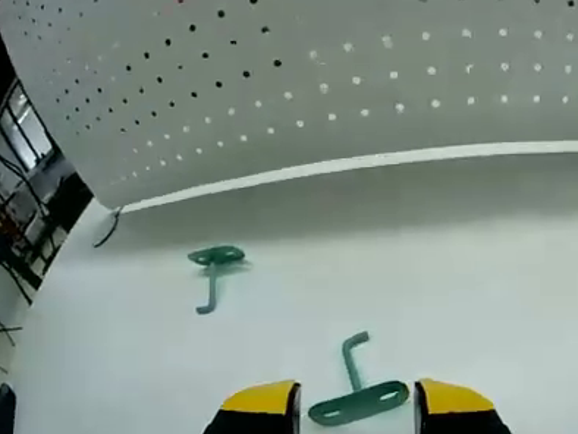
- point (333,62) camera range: 19.1 centimeters
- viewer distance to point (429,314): 14.0 centimeters
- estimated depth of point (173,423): 15.1 centimeters
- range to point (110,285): 28.2 centimeters
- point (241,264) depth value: 22.2 centimeters
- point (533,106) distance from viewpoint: 16.2 centimeters
